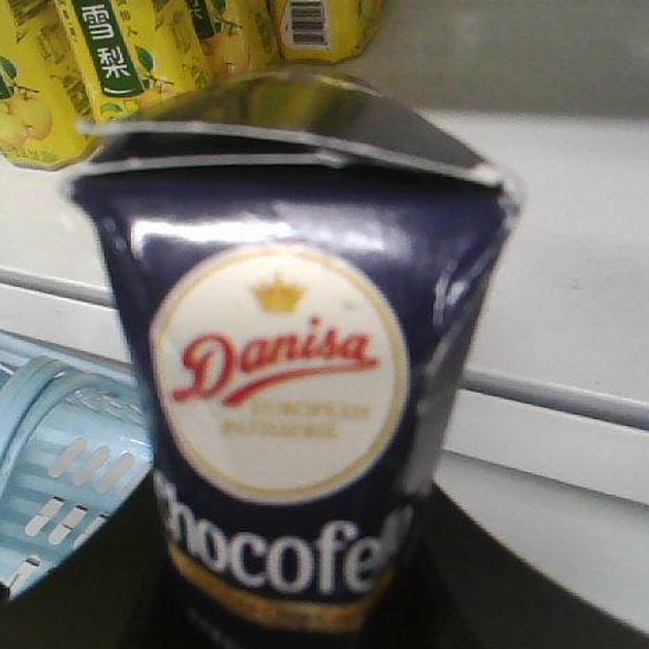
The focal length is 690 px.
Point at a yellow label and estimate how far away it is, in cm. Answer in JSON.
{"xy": [137, 49], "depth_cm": 32.1}
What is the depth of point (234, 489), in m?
0.068
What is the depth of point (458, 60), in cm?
40.8
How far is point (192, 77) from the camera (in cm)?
34.9
